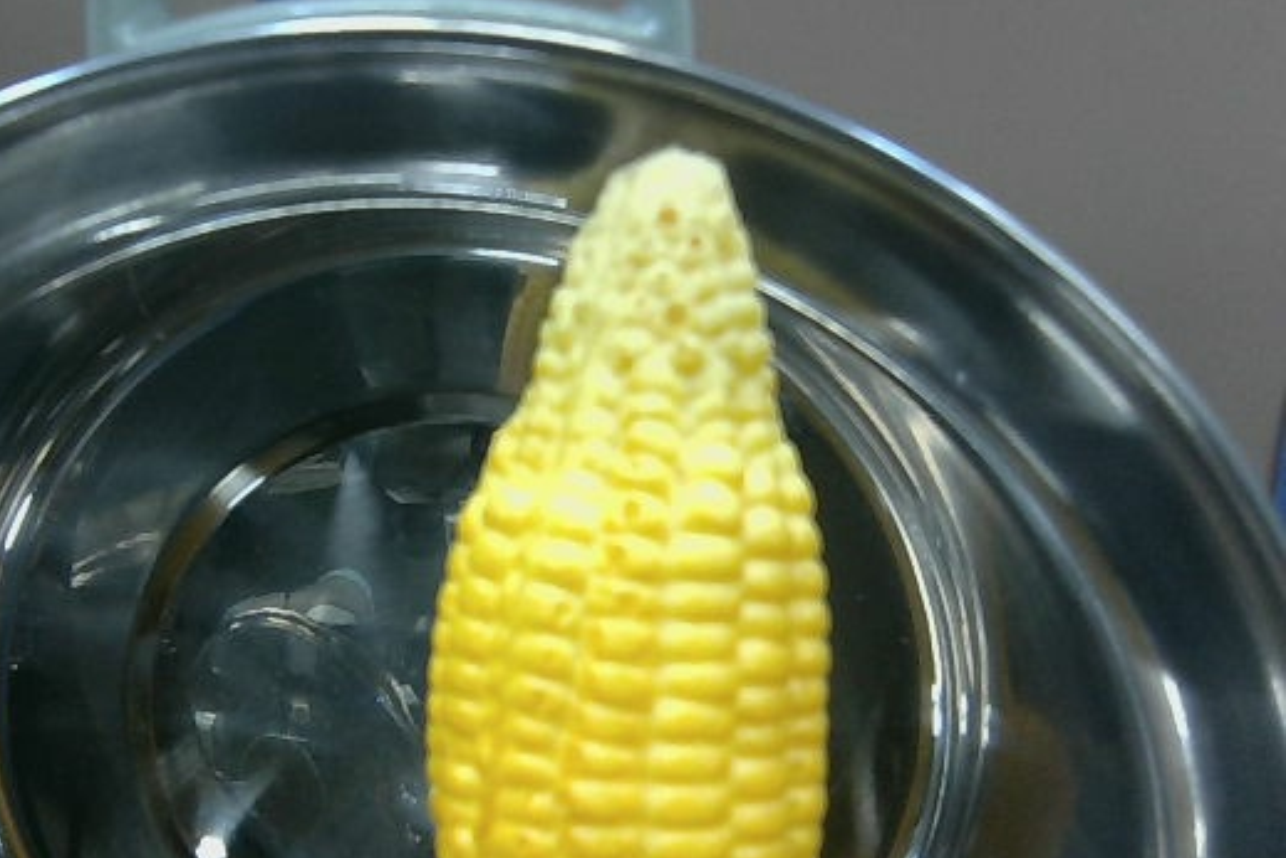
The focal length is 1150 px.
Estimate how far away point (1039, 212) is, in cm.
25.5
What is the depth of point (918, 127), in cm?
25.2
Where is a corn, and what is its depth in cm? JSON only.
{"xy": [628, 725], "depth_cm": 10.6}
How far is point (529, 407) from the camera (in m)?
0.12
